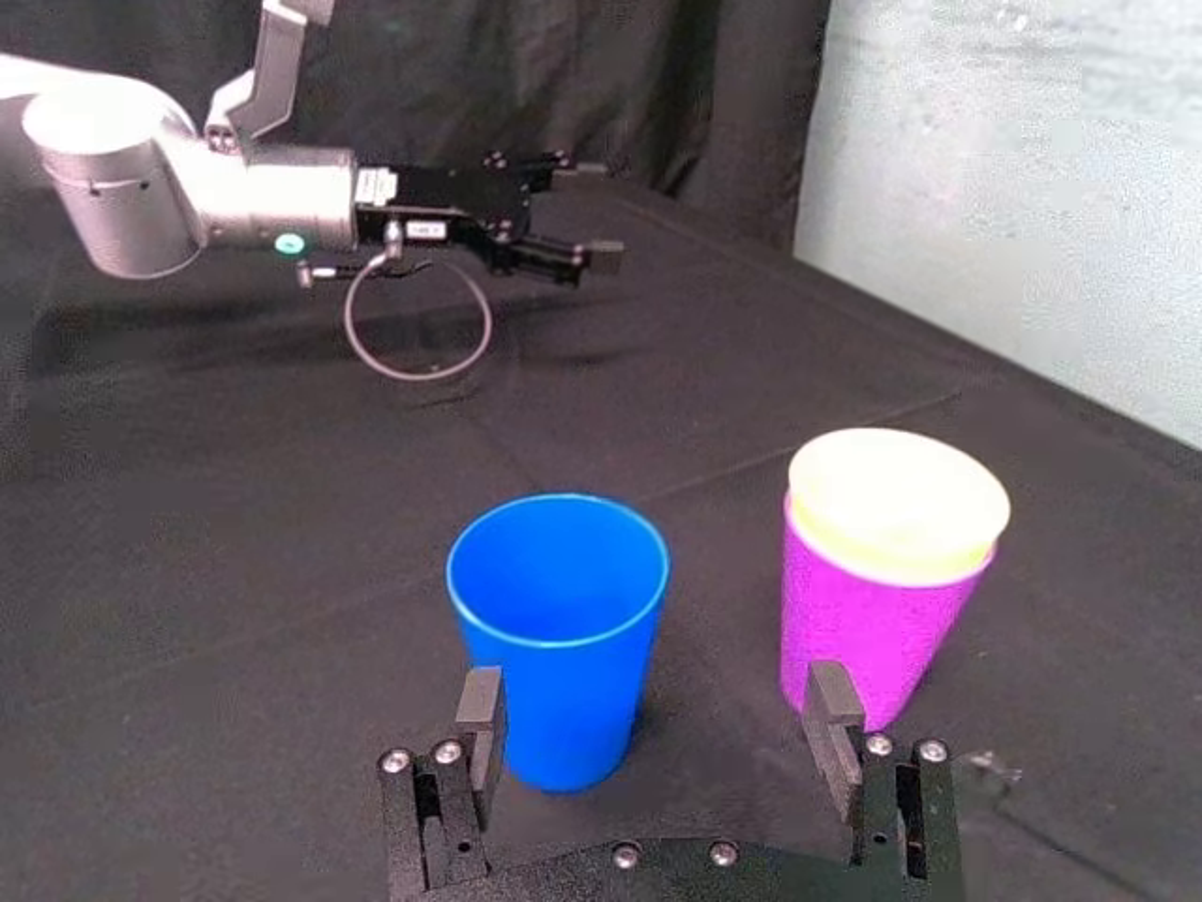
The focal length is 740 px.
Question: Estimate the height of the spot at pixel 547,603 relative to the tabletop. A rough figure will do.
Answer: 4cm

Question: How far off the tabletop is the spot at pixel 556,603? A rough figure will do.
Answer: 4cm

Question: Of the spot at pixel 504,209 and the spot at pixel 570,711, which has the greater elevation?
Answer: the spot at pixel 504,209

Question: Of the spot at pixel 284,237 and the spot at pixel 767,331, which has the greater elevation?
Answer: the spot at pixel 284,237

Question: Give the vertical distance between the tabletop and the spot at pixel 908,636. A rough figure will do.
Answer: 6cm

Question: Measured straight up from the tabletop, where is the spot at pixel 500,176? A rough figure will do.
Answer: 12cm

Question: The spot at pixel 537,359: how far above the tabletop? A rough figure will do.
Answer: 0cm

